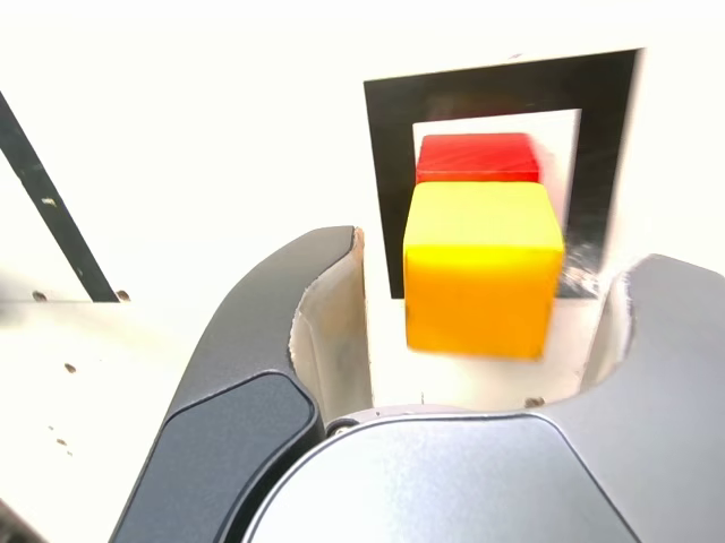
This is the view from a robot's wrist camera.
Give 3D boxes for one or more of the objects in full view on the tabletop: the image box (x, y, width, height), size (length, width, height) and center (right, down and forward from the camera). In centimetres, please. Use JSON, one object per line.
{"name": "yellow cube", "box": [403, 181, 161, 178], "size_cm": [4.0, 3.7, 8.3], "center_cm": [3.8, -1.5, 15.3]}
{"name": "red cube", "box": [416, 133, 123, 50], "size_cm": [3.9, 0.5, 4.0], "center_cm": [4.1, -4.3, 15.9]}

